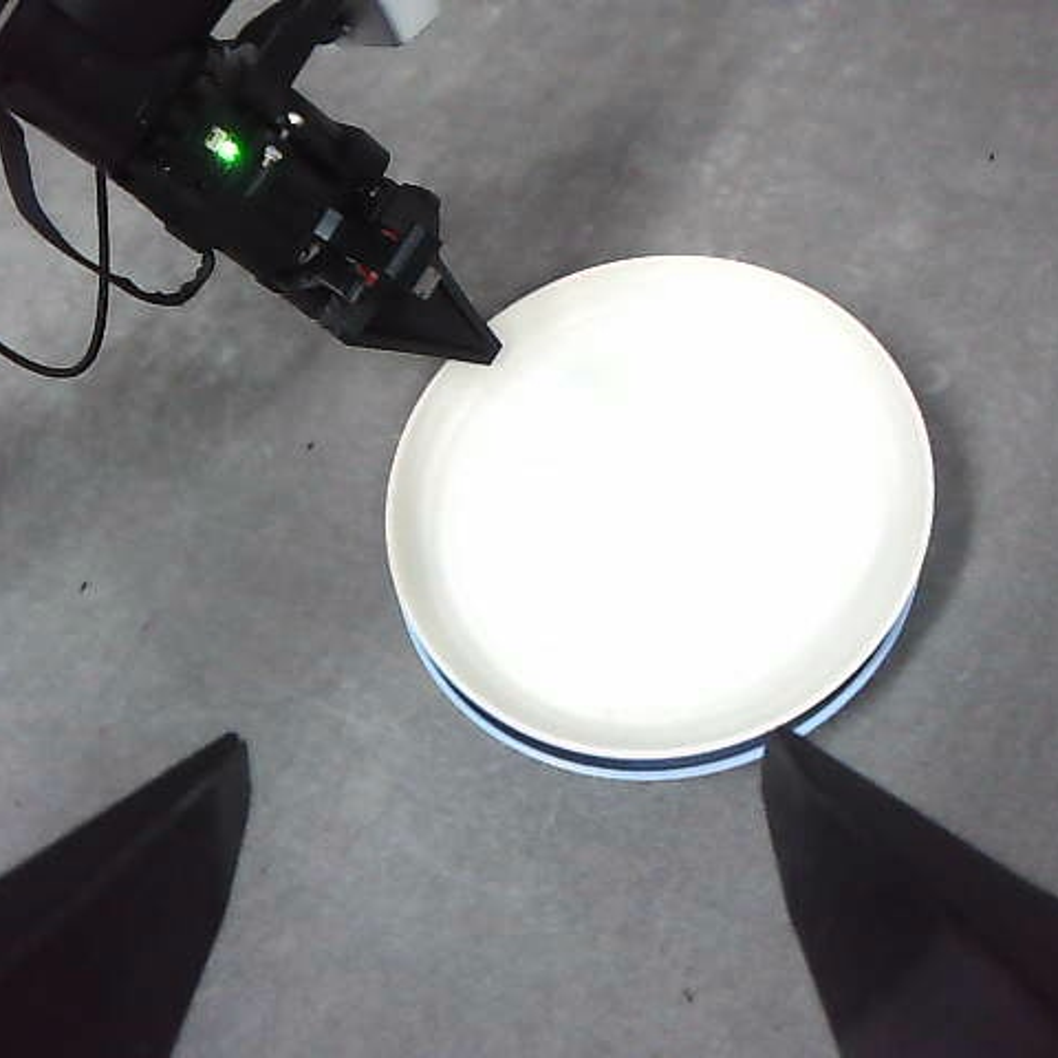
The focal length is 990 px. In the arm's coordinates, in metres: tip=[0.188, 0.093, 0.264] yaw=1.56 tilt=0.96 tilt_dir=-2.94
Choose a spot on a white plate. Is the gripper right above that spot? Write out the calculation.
White plate: at (660, 516)
Spot straight below the gripper: (711, 1005)
Error right in the image: about -0.001 m
Error up in the image: about 0.174 m
Image right, in the arm's axes = (cos(yaw), sin(yaw)) = (cos(1.56), sin(1.56)) = (0.011, 1.000)
Image up, in the arm's axes = (-sin(yaw), cos(yaw)) = (-1.000, 0.011)
Move = error right * image right + error up * image up = -0.001 * (0.011, 1.000) + 0.174 * (-1.000, 0.011) = (-0.174, 0.001) m
New position = tip + move = (0.188, 0.093) + (-0.174, 0.001) = (0.014, 0.094) m
Distance to move = sqrt((-0.174)^2 + 0.001^2) = 0.174 m
Lined up (within 0.02 m)? 0.174 >= 0.02, so no
